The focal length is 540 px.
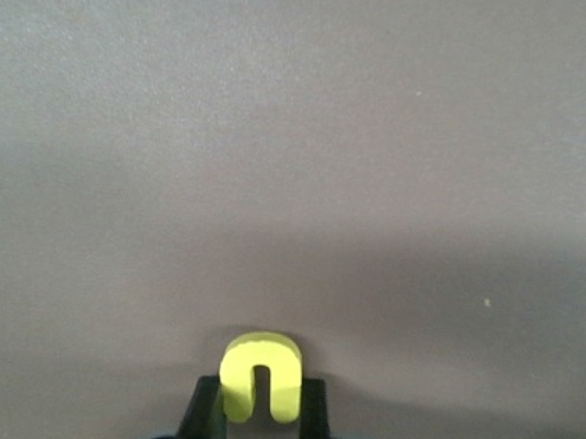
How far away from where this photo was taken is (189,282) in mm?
167

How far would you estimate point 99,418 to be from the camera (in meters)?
0.17

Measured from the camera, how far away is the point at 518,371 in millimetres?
163

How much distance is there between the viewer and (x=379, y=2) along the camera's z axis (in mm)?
155

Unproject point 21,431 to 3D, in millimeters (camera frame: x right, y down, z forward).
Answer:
(-88, 69, 175)

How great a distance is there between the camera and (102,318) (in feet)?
0.56

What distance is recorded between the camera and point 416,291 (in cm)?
16.3

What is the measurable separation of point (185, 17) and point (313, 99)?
1.77 inches

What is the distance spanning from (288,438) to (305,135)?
0.311 feet

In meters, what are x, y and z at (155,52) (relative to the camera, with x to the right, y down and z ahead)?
(-0.041, -0.050, 0.160)

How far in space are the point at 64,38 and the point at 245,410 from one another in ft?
0.40

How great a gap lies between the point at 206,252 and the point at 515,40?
0.362ft

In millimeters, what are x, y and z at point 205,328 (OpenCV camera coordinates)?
(-27, 34, 168)

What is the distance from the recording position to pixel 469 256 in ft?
0.53

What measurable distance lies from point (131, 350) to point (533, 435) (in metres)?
0.13

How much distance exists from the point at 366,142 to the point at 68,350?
114 mm

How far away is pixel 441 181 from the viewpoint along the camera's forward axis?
159mm

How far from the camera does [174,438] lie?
0.406 ft
